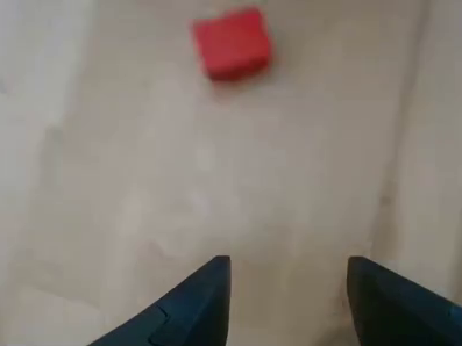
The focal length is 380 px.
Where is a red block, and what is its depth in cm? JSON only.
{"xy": [232, 40], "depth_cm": 19.8}
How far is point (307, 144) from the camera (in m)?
0.213
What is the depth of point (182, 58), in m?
0.218
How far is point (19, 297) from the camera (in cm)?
20.9
